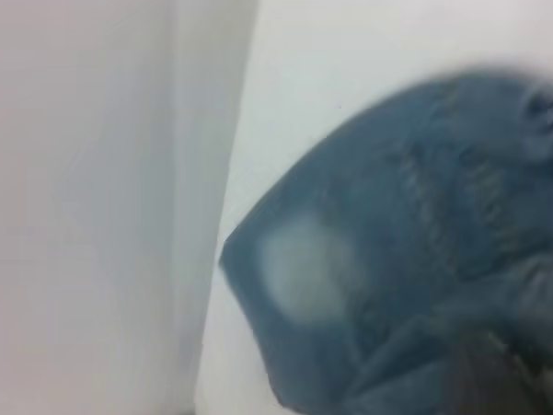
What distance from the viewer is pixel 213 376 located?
828mm

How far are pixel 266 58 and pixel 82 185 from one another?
247 mm

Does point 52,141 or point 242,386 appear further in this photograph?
point 242,386

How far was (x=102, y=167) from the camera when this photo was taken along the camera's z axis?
0.560 metres

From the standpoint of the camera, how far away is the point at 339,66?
1.192 feet

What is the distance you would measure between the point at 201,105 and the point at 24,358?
418mm

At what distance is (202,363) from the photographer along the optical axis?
85.0 centimetres

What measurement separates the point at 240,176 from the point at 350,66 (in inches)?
8.15

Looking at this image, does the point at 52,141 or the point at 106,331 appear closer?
the point at 52,141

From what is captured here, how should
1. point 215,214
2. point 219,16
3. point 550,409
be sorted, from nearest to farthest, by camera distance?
point 550,409 → point 219,16 → point 215,214

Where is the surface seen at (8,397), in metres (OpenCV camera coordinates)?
(-0.352, 0.251, 0.739)

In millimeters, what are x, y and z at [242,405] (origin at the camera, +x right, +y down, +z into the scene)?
(-46, 268, 757)

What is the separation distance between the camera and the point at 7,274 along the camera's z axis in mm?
593

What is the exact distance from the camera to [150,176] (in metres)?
0.605

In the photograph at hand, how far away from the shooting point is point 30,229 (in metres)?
0.570

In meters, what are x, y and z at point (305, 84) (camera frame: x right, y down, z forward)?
(0.021, -0.088, 0.400)

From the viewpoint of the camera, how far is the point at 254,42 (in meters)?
0.439

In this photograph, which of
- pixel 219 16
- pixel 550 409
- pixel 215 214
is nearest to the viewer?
pixel 550 409

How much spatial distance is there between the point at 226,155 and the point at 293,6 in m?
0.198

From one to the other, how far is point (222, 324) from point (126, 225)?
0.185 metres

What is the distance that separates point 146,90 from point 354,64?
239 millimetres

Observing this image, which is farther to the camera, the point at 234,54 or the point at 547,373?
the point at 234,54

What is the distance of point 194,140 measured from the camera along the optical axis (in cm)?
55.5
